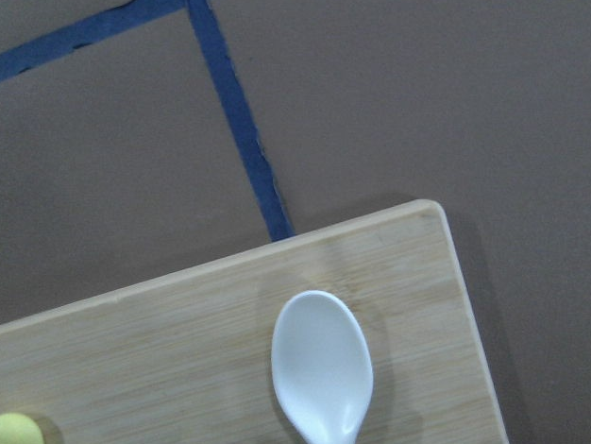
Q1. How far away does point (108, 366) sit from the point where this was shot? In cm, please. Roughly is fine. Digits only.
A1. 16

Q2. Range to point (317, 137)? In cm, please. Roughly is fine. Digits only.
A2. 17

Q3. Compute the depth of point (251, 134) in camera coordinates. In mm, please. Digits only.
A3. 167

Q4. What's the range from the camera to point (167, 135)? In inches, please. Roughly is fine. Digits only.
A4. 7

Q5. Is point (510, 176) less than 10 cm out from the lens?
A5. no

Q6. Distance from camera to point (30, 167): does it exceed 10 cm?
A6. yes

